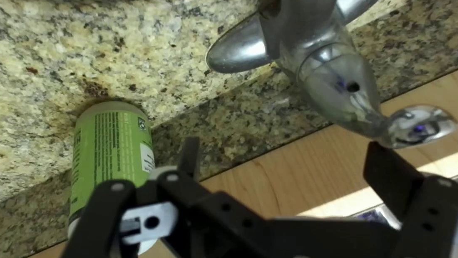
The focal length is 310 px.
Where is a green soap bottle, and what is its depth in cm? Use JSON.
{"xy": [108, 146], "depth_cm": 23.7}
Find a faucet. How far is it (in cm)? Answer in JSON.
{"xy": [313, 32], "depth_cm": 18.7}
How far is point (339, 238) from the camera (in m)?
0.088
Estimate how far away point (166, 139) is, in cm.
30.2
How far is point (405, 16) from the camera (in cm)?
26.6
